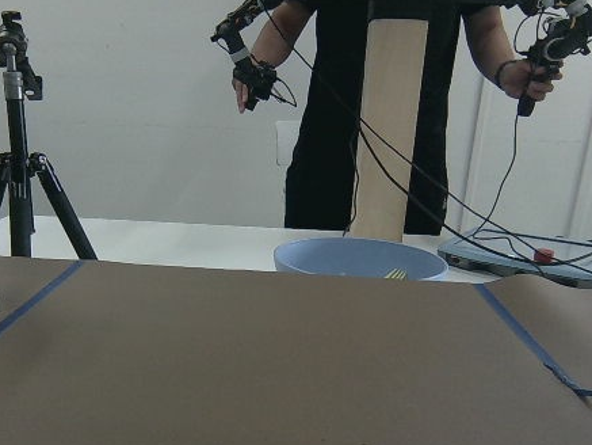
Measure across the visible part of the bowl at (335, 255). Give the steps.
True span: about 19.7 cm
Opposite edges: (274, 252), (444, 262)
Span in pixels = sqrt((444 - 274)^2 + (262 - 252)^2) = 170 px
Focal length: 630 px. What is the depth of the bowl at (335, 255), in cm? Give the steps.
Distance from the camera = focal length * true span / span in pixels = 630 * 19.7 / 170 = 73.0 cm
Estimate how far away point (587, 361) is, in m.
0.452
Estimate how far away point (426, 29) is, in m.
1.093
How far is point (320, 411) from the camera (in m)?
0.371
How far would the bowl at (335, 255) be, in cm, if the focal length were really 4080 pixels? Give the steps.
Distance from the camera = focal length * true span / span in pixels = 4080 * 19.7 / 170 = 472.8 cm
